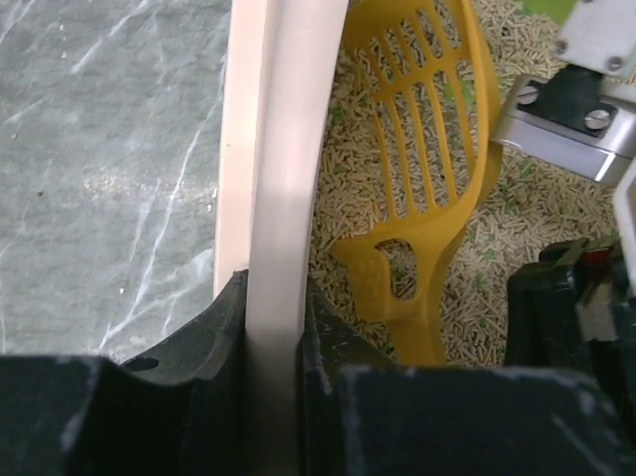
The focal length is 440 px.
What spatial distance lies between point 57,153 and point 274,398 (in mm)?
213

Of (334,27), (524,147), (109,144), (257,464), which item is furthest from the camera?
(109,144)

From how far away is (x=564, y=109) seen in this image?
125 mm

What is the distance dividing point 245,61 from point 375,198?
4.39 inches

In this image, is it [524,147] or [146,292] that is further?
[146,292]

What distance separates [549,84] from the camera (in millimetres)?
126

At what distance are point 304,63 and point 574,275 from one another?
0.295ft

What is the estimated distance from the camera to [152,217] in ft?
0.798

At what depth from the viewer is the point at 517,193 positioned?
25.4 centimetres

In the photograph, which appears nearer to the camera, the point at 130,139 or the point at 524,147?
the point at 524,147

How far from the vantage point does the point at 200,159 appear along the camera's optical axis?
24.6cm

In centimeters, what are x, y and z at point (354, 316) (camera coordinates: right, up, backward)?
(1.9, -4.1, -23.3)

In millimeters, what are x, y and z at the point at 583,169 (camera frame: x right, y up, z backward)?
(74, 19, -126)

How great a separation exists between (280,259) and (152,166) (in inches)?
7.10

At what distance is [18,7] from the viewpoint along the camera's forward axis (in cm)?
23.8

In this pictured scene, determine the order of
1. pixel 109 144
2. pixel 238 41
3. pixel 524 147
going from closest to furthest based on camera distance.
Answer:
1. pixel 524 147
2. pixel 238 41
3. pixel 109 144

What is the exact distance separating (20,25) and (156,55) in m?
0.078

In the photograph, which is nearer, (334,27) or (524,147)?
(334,27)

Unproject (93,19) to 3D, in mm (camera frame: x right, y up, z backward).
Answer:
(-127, 124, -241)

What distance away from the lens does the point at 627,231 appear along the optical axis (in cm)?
11.7

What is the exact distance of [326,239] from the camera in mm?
243

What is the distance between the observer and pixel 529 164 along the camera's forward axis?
255 mm

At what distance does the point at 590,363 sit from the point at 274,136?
9.6cm
